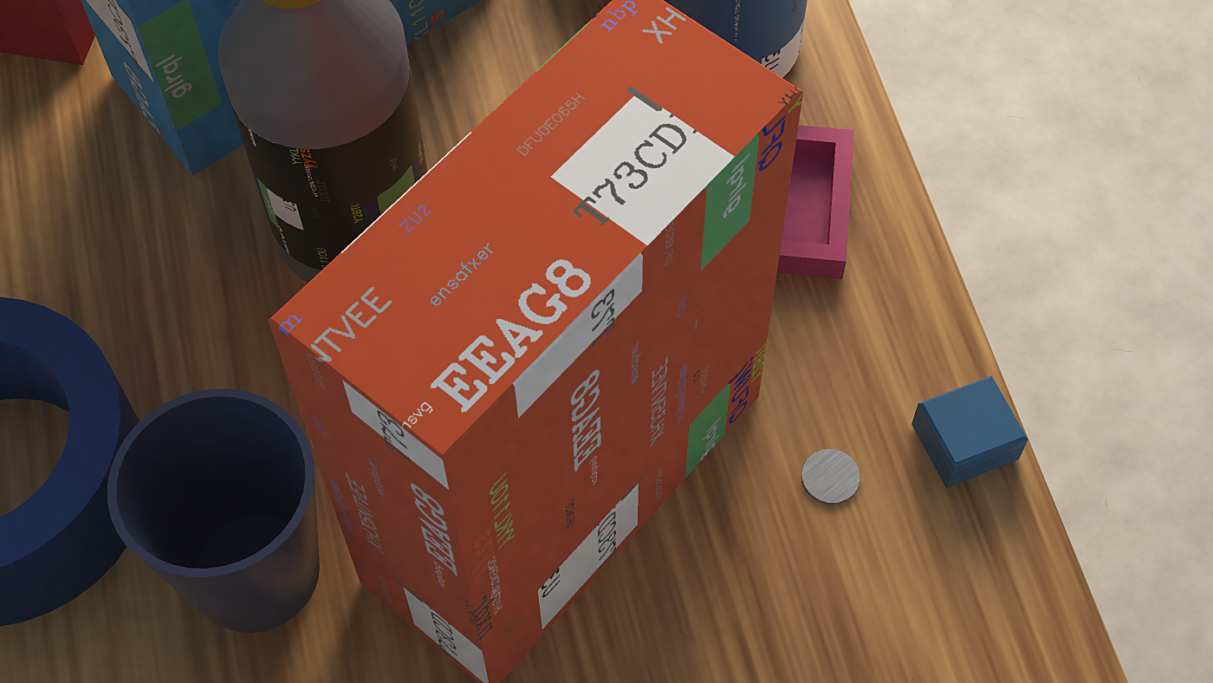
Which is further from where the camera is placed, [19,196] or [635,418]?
[19,196]

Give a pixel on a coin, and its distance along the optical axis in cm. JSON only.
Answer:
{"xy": [830, 477], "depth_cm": 67.9}

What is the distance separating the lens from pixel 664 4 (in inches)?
21.26

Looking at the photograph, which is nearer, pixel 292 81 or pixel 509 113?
pixel 509 113

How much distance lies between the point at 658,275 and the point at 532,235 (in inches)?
1.63

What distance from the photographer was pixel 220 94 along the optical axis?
28.46 inches

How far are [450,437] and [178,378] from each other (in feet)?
0.871

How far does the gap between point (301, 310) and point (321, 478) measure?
0.204m

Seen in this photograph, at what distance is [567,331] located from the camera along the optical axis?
0.487m

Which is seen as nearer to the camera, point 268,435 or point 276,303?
point 268,435

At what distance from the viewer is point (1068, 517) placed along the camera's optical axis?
56.31 inches

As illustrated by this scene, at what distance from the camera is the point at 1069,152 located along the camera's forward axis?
1600mm

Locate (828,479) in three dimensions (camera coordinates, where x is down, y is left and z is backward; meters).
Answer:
(0.052, -0.084, -0.679)

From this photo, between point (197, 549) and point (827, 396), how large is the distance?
0.246 meters

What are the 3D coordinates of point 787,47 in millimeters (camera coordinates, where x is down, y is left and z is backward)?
(-123, -75, -748)

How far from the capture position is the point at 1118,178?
1.586 metres

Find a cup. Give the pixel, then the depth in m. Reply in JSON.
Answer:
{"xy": [222, 505], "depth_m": 0.660}

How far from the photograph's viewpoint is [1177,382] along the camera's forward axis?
58.58 inches

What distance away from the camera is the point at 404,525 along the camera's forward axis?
0.550m
